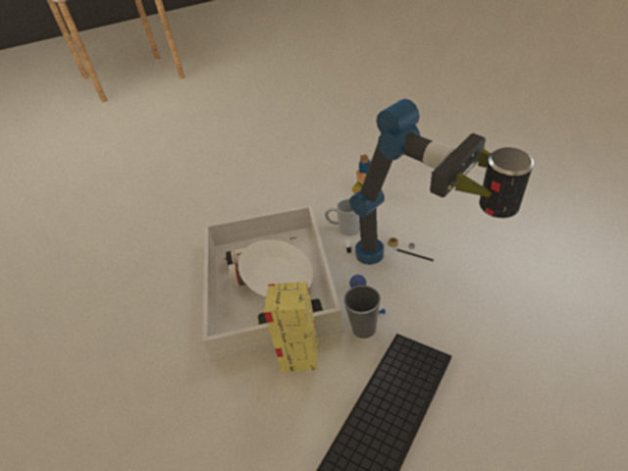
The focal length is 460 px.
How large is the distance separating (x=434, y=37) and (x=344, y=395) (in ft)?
7.094

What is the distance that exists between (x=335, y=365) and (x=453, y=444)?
0.287m

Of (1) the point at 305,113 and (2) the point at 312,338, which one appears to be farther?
(1) the point at 305,113

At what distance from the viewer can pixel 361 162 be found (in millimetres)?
1382

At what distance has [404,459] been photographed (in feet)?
2.671

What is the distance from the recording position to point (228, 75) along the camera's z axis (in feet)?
7.638

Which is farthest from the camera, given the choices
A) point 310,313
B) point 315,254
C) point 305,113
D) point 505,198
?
point 305,113

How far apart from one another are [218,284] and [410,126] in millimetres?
644

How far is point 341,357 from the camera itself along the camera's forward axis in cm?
100.0

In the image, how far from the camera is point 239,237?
132.9 centimetres

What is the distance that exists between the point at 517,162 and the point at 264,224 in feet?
2.465

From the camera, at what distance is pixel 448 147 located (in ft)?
2.736

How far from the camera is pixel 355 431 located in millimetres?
854

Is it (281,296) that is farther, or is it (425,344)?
(425,344)

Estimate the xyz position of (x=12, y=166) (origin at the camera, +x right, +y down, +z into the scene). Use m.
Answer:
(-1.135, -0.261, 1.831)

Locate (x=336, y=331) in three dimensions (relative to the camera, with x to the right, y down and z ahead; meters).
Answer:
(0.051, 0.219, 1.048)

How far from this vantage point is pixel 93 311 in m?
1.200
